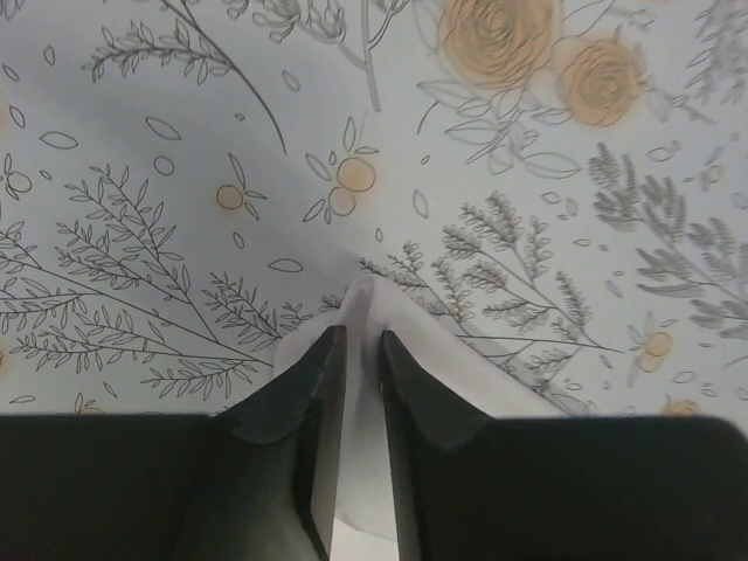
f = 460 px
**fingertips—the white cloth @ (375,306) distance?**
About 0.7in from the white cloth @ (375,306).

